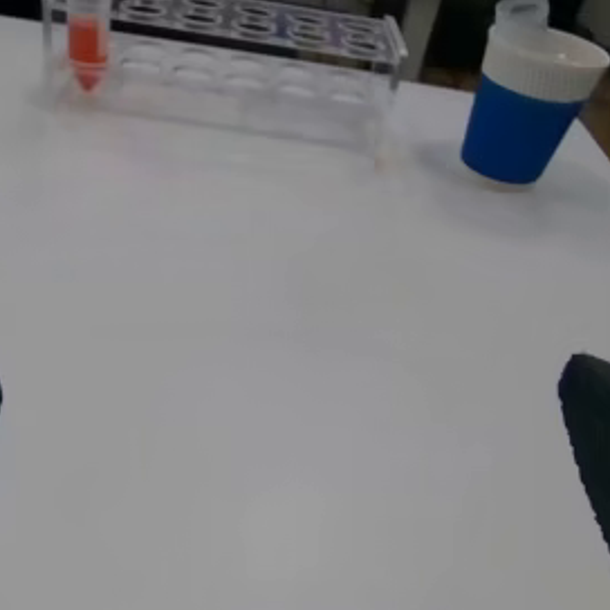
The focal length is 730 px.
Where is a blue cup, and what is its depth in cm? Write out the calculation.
Position in the image: (541, 66)
Edge pixels: (480, 90), (572, 120)
Size in the image = sqrt((572 - 480)**2 + (120 - 90)**2) = 97 px
True size ~ 6.2 cm
Distance = focal length * true size / size in the image = 730 * 6.2 / 97 = 46.7 cm
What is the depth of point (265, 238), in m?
0.42
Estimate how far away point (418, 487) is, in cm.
29.9
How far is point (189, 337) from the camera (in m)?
0.35
